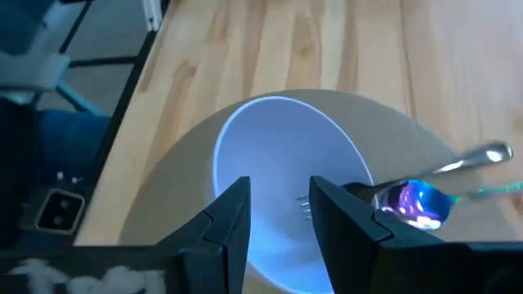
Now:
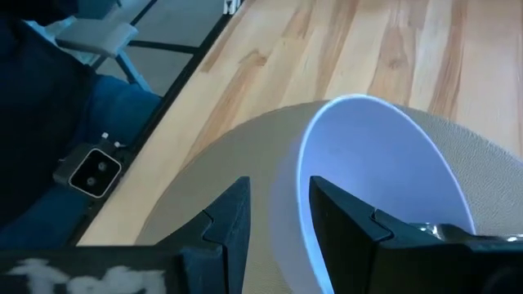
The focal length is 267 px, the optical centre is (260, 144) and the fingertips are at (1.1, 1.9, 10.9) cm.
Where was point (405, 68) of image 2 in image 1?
[314, 54]
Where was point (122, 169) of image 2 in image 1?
[86, 201]
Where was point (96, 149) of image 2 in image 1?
[54, 191]
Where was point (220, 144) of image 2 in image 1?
[170, 156]
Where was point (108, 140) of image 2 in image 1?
[64, 178]
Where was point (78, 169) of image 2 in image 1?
[42, 213]
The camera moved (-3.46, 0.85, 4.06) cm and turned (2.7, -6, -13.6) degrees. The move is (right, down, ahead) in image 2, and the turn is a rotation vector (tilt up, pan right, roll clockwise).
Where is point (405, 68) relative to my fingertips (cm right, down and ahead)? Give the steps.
Match in image 1: (314, 54)
Lens distortion: small
With the camera's turn undone = (314, 54) rotated by (-2.7, 6, 13.6) degrees = (361, 84)
Shift in x = 361 − 405 = -44 px
Pixels from centre = 361 − 260 = 101 px
Depth = (focal length × move right − pixels from centre × move ahead) / shift = (267 × (-3.46) − 101 × 4.06) / (-44) = (-923.82 − 410.06) / (-44) = -1333.88 / (-44) = 30.3 cm
Right of the camera ≈ 16.8 cm
Down from the camera ≈ -8.7 cm
From the fingertips = (right, down, depth) − fingertips = (16.8, -8.7, 30.3) − (1.1, 1.9, 10.9) = (15.7, -10.6, 19.4) cm
Is that point where the fingertips would close? no
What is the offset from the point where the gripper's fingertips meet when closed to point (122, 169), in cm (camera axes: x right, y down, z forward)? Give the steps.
Match in image 1: (86, 201)
Lens distortion: small
With the camera's turn undone = (86, 201) rotated by (-2.7, 6, 13.6) degrees = (113, 173)
Shift in x = 113 − 122 = -9 px, too small to triangulate
Depth ≈ 29.9 cm
Right of the camera = (x − centre x) × depth / focal length = (122 − 260) × 29.9 / 267 = -15.5 cm
Down from the camera = (y − centre y) × depth / focal length = (169 − 144) × 29.9 / 267 = 2.8 cm
From the fingertips = (right, down, depth) − fingertips = (-15.5, 2.8, 29.9) − (1.1, 1.9, 10.9) = (-16.6, 0.9, 19.0) cm
Is that point where the fingertips would close? no
